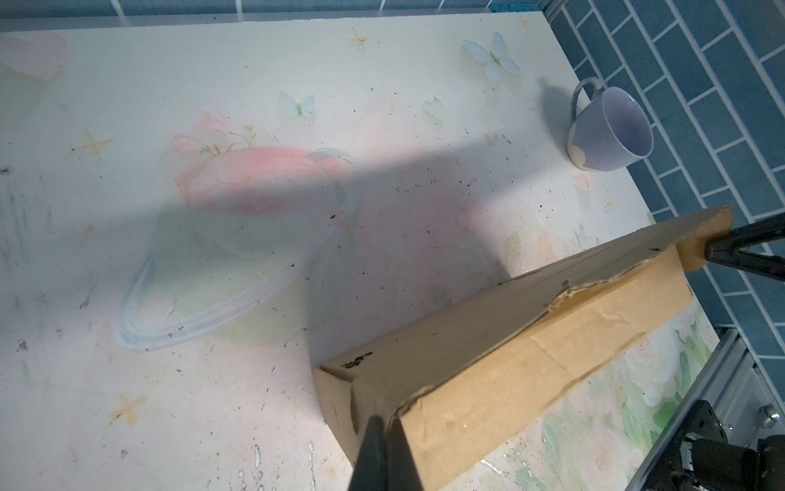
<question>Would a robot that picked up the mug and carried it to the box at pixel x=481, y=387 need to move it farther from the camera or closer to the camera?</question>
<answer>closer</answer>
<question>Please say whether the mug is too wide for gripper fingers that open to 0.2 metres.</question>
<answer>no</answer>
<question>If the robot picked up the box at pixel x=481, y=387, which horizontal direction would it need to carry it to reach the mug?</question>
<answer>right</answer>
